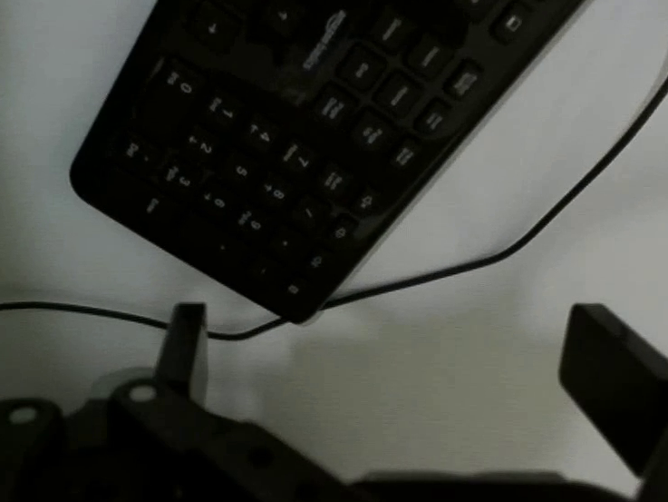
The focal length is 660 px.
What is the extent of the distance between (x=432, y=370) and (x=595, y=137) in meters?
0.153

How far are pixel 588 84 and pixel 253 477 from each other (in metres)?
0.271

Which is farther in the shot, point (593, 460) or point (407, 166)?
point (593, 460)

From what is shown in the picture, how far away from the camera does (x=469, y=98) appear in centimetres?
28.1

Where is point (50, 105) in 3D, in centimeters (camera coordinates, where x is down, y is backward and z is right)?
(-6.5, -28.6, -12.7)

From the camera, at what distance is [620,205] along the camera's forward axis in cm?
34.1

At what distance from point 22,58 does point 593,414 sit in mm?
256

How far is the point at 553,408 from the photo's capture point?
41.4 centimetres

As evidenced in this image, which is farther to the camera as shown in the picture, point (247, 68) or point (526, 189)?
point (526, 189)

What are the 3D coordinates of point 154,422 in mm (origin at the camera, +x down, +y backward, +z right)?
(28, -105, -29)

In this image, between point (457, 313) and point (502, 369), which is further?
point (502, 369)

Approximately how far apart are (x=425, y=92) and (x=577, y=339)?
5.79 inches

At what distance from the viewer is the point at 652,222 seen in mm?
348

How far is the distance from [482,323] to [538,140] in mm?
107

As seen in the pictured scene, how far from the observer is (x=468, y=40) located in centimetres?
27.0

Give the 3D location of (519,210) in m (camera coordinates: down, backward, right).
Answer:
(-0.020, -0.337, 0.089)

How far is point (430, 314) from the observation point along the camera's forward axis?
0.369 metres

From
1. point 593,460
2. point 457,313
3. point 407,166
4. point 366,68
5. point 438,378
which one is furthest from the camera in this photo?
point 593,460

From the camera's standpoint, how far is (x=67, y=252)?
328mm

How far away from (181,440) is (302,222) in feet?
0.702

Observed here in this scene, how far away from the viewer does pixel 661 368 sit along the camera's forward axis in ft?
0.441

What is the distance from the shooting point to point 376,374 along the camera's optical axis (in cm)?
38.9

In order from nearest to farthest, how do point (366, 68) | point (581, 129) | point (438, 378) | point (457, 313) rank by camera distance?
point (366, 68)
point (581, 129)
point (457, 313)
point (438, 378)
